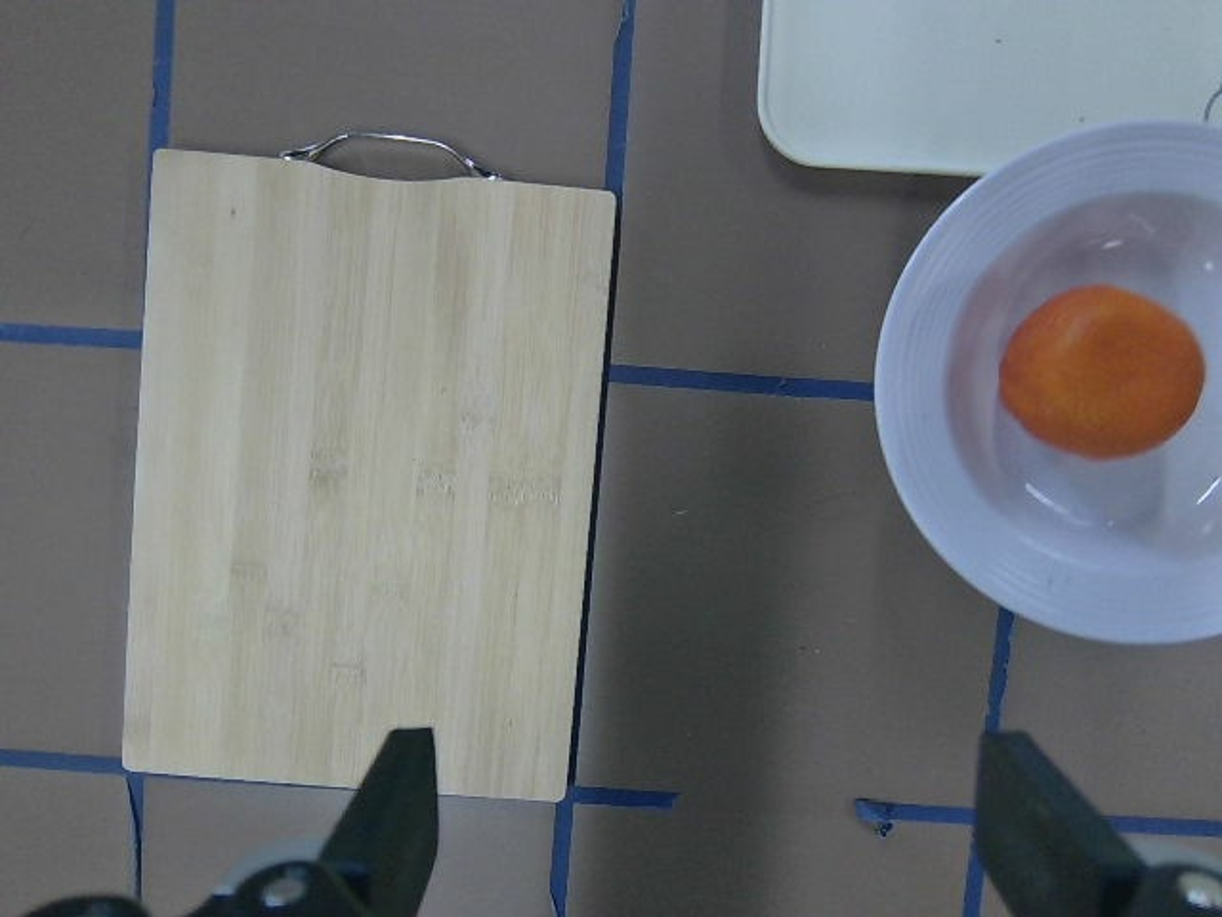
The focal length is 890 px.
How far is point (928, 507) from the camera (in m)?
0.419
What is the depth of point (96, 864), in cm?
49.7
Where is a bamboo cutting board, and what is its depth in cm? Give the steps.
Position in the image: (363, 459)
Endpoints: (344, 787), (388, 135)
Size in the image = √((388 - 344)² + (787 - 135)²) = 653 px
Physical size ≈ 35.5 cm
Depth = focal length · physical size / size in the image = 890 · 35.5 / 653 = 48.4 cm
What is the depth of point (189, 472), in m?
0.475
